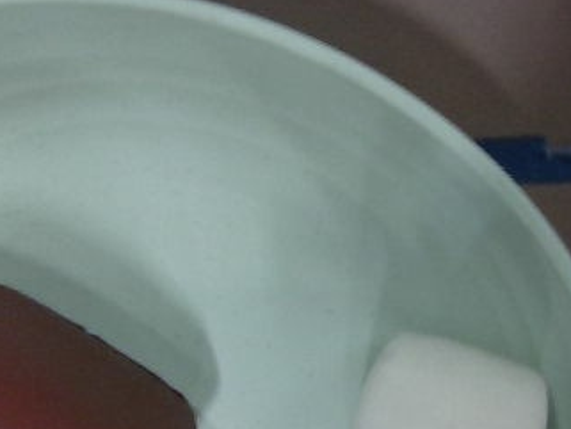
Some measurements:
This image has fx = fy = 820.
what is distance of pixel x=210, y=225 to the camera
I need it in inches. 6.8 inches
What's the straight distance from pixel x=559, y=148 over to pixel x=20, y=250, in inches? 4.5 inches
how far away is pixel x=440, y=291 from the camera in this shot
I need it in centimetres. 16.6 centimetres
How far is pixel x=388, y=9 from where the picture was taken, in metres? 0.156 metres
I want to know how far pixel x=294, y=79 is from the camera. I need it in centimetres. 14.5 centimetres
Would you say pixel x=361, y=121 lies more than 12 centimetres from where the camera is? Yes
